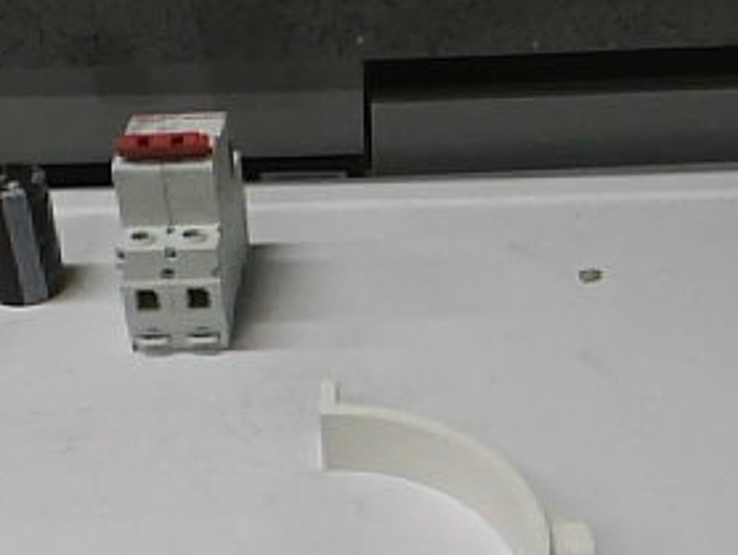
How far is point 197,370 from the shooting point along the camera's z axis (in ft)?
1.457

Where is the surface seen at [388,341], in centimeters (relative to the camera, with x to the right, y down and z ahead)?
(0.7, 2.2, 45.6)

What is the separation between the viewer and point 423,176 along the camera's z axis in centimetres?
57.4

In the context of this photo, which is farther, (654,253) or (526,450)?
(654,253)

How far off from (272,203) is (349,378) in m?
0.138

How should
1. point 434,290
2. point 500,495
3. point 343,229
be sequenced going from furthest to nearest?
1. point 343,229
2. point 434,290
3. point 500,495

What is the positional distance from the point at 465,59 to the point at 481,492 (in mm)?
260

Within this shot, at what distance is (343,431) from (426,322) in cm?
9.0

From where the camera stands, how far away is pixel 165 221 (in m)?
0.444

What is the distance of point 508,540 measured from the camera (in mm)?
359

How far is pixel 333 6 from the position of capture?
1.698 ft

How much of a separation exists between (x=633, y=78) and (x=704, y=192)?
58mm

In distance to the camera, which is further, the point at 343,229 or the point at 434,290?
the point at 343,229

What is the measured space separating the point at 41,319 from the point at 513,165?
0.218 metres

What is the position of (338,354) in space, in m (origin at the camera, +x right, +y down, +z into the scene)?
(-0.011, 0.027, 0.449)

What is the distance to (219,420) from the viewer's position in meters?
0.417

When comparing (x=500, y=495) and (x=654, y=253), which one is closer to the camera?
(x=500, y=495)

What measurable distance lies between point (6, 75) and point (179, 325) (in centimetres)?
16.9

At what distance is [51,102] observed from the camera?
22.01 inches

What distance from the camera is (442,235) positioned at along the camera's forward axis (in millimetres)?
523

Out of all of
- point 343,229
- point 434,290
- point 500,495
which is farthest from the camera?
point 343,229

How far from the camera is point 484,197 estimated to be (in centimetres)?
54.9

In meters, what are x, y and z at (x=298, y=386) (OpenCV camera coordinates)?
(-0.024, 0.036, 0.434)
